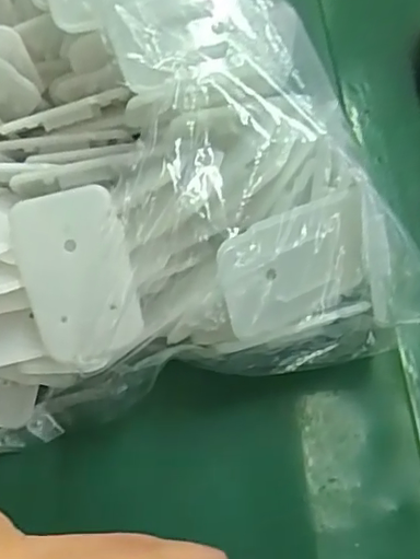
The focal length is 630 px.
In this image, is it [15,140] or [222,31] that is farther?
[15,140]

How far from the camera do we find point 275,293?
0.250 meters

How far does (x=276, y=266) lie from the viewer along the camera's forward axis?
0.246 metres

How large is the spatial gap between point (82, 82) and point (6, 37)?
1.55 inches

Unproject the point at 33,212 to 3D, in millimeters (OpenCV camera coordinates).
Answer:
(-73, -27, 263)

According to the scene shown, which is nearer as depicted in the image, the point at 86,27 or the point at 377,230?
the point at 377,230

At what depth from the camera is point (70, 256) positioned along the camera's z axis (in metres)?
0.262

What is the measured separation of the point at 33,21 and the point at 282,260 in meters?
0.168

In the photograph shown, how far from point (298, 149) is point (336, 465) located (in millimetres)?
131

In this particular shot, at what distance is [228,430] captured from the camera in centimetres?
28.1

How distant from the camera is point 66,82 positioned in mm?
328

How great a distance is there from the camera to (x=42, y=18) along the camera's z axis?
0.303 metres

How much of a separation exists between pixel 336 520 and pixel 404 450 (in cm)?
4.2

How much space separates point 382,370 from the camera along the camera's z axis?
0.287 meters

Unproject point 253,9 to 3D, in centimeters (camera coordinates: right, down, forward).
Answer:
(1.7, -11.0, 27.5)

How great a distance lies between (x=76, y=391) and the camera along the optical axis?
0.886 ft

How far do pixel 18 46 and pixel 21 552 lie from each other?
0.228 meters

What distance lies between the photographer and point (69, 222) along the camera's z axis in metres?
0.261

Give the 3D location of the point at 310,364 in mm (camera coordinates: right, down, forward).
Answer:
(43, 37, 272)

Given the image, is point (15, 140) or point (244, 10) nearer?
point (244, 10)

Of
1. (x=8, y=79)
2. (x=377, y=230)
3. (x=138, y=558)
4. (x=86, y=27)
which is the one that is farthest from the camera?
(x=8, y=79)

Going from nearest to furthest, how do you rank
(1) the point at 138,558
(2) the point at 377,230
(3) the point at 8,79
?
(1) the point at 138,558 < (2) the point at 377,230 < (3) the point at 8,79

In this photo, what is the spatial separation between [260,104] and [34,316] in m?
0.127
